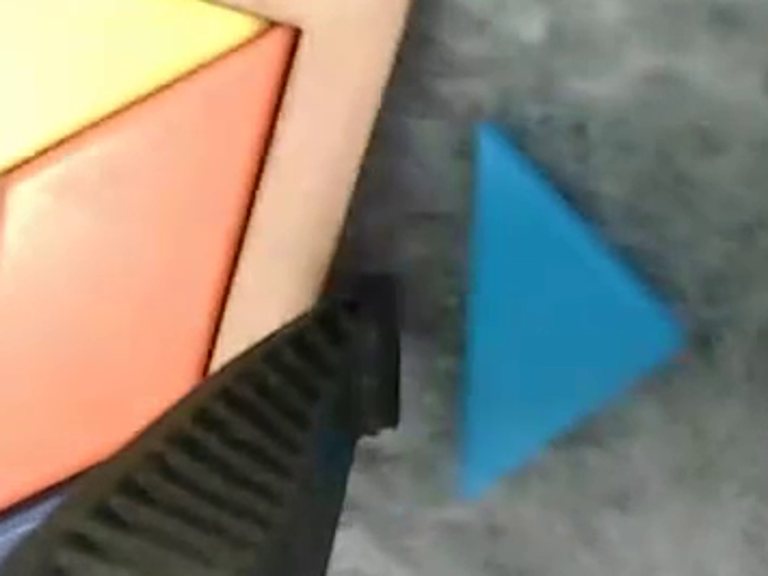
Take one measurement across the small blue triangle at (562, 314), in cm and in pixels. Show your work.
Actual size ~ 2.6 cm
Endpoints: (465, 309), (678, 322)
Size in pixels = sqrt((678 - 465)**2 + (322 - 309)**2) = 213 px
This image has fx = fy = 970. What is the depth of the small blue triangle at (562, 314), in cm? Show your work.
Distance = focal length * actual size / size in pixels = 970 * 2.6 / 213 = 11.8 cm
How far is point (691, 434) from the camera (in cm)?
12.9
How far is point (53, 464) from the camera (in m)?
0.120
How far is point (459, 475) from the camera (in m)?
0.131
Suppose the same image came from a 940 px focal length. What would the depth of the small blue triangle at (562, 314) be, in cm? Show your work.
Distance = focal length * actual size / size in pixels = 940 * 2.6 / 213 = 11.5 cm
